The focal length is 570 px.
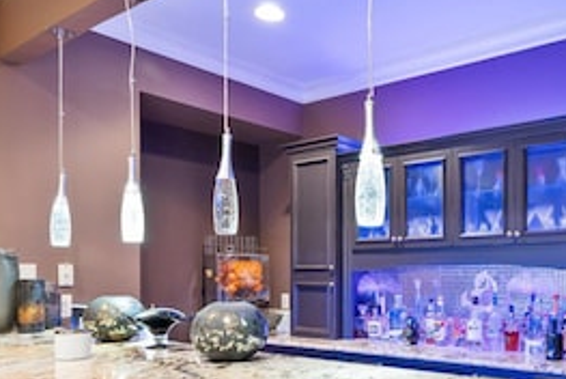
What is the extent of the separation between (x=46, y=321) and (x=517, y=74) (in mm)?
2995

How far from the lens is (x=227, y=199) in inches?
79.2

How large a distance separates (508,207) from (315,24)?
5.19ft

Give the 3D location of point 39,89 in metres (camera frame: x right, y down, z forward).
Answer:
(-1.27, -0.50, 3.67)

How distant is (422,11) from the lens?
3.35 metres

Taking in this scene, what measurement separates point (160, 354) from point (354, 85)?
3.03 metres

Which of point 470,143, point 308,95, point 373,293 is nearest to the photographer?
point 470,143

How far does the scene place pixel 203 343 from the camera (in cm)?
174

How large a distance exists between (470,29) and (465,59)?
11.6 inches

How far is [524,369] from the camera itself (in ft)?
8.34

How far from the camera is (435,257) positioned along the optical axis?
3.42 meters

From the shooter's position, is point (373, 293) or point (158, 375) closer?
point (158, 375)

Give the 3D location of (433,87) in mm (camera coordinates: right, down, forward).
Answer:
(1061, -684, 3962)

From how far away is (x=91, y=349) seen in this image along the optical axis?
80.5 inches

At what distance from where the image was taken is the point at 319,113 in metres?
4.81

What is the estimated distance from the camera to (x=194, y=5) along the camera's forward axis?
11.7 feet

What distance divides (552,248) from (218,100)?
8.30 feet

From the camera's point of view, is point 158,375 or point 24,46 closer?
point 158,375

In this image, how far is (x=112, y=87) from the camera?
3.91 metres

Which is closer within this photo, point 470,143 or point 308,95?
point 470,143

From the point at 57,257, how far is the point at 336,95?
2.31 m

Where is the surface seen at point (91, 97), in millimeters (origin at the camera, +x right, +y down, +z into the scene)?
(-1058, -486, 3845)

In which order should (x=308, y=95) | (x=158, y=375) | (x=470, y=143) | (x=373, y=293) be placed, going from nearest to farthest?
(x=158, y=375), (x=470, y=143), (x=373, y=293), (x=308, y=95)
